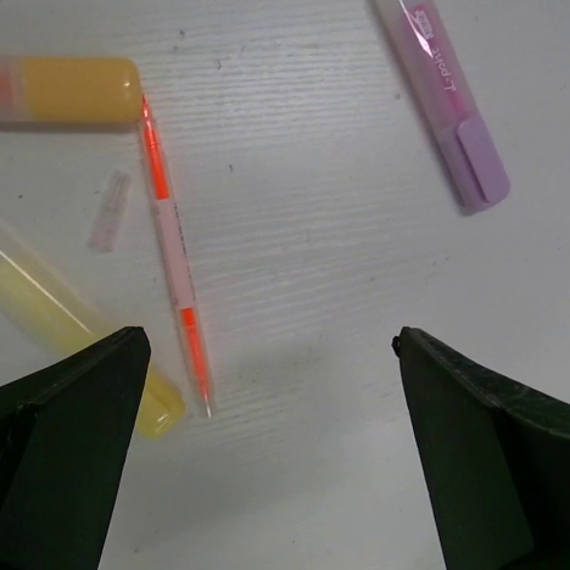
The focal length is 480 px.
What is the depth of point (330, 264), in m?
0.23
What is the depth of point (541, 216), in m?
0.25
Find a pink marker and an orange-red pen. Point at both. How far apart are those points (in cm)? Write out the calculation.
Pink marker: at (446, 95), depth ≈ 21.7 cm
Orange-red pen: at (173, 256), depth ≈ 21.1 cm
Offset in the image plane ≈ 14.4 cm
Depth offset = 21.7 - 21.1 = 0.6 cm
Total distance = √(offset in the image plane² + depth offset²) = √(14.4² + 0.6²) = 14.4 cm
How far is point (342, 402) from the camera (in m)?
0.24
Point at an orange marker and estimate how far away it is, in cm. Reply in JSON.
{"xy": [20, 89], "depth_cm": 17.6}
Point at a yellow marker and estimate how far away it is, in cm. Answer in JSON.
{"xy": [56, 320], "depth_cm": 19.5}
